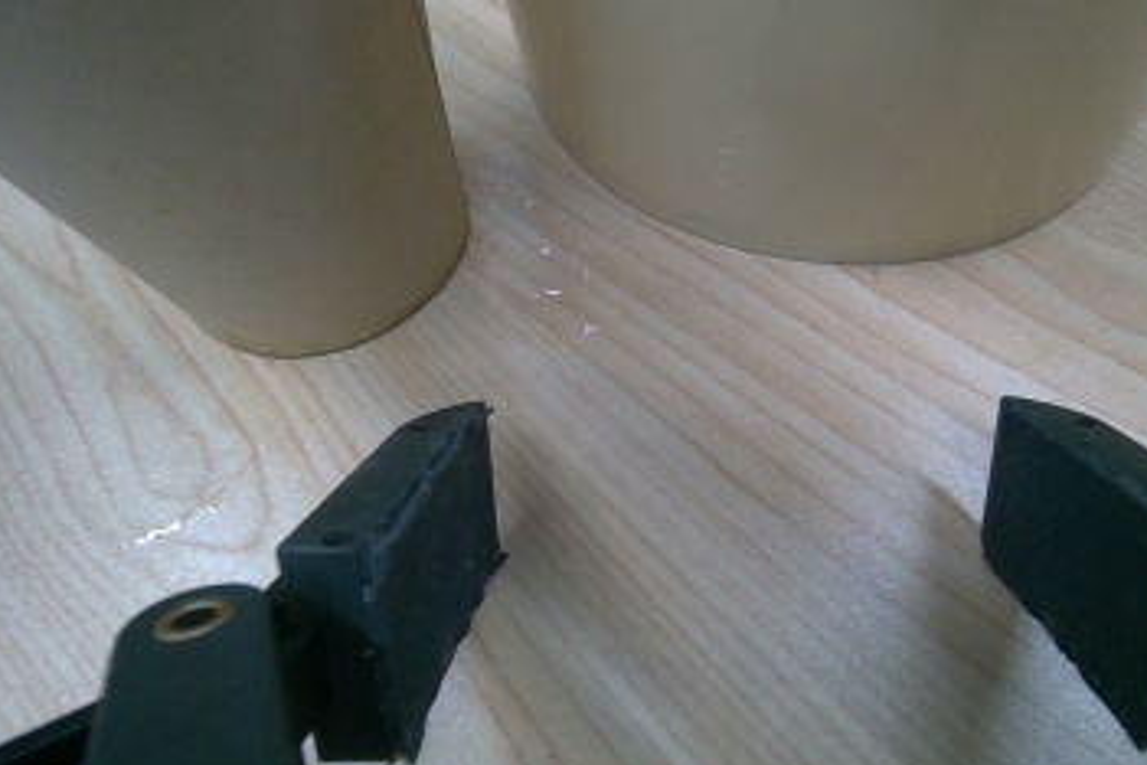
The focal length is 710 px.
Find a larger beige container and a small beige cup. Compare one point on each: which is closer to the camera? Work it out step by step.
Larger beige container: pixel (851, 129), depth ≈ 10.4 cm
Small beige cup: pixel (220, 129), depth ≈ 8.0 cm
Depths: 8.0 < 10.4
Closer to the camera: small beige cup
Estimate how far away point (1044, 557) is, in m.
0.079
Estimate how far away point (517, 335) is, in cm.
12.3
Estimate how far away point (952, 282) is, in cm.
12.8
